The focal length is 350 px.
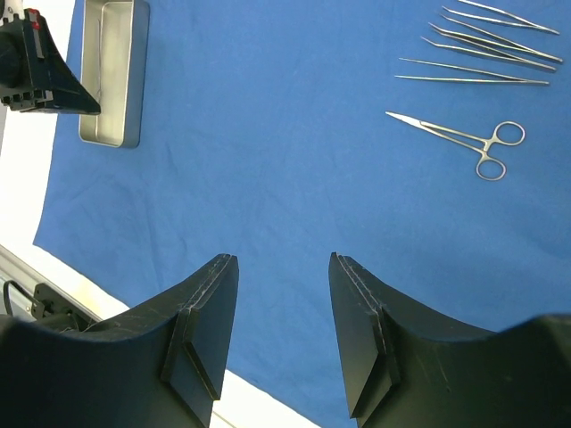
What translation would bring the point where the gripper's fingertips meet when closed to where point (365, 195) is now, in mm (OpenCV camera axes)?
(93, -38, 237)

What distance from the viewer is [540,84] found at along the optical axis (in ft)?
1.025

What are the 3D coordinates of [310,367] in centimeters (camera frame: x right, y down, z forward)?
(3.4, 19.2, 43.3)

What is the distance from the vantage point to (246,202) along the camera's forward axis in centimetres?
44.3

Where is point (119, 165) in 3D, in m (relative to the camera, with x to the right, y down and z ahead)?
(-0.243, -0.070, 0.515)

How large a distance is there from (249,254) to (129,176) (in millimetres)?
218

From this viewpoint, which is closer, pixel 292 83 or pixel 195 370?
pixel 195 370

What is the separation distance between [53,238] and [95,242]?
0.323 feet

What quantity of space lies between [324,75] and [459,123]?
150mm

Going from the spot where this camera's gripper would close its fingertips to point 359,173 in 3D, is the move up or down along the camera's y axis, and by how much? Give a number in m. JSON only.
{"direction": "up", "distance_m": 0.062}

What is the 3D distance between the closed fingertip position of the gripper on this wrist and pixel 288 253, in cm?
28.1

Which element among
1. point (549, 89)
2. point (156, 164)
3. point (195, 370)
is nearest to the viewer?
point (195, 370)

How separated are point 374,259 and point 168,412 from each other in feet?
1.122

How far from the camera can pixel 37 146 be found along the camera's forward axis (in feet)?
1.914

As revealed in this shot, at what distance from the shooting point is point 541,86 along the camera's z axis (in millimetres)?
313

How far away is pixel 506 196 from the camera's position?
333 mm

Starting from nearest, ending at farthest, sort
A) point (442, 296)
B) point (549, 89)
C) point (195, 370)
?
point (195, 370) → point (549, 89) → point (442, 296)

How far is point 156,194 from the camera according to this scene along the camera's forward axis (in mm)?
495

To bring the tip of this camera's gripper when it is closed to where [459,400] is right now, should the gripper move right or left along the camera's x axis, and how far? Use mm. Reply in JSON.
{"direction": "right", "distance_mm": 27}

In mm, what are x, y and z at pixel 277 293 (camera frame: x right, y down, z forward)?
(-8, 101, 440)

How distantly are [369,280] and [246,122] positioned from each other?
0.357 m

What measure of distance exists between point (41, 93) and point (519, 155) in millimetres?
496

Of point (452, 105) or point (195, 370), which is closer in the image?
point (195, 370)

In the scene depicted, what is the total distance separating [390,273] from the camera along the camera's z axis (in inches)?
15.09

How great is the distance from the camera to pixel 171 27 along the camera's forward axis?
45.6 centimetres

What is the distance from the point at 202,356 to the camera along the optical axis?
91 mm

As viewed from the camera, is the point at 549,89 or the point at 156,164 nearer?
the point at 549,89
